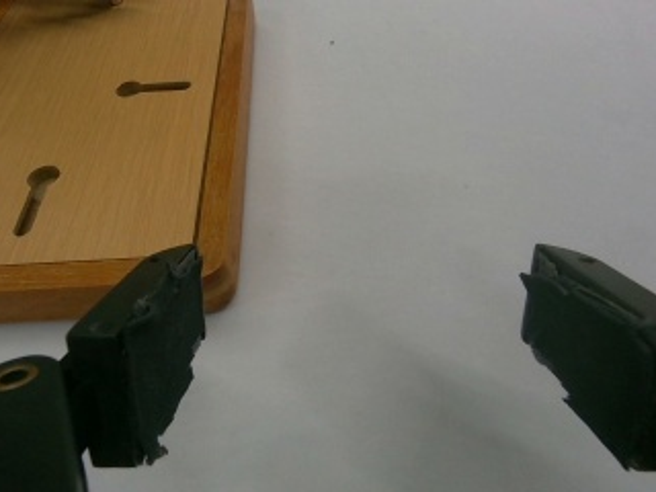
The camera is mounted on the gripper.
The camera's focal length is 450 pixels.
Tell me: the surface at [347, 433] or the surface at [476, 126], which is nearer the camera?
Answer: the surface at [347, 433]
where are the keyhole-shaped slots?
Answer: they're cut into the tan wooden board at the upper left.
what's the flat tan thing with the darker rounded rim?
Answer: a wooden board
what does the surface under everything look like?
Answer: it's a plain, whitish surface with a few tiny specks.
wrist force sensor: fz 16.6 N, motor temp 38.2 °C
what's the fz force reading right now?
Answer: 16.6 N
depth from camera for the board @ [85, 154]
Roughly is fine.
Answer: 148 mm
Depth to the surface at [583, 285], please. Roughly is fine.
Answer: 76 mm
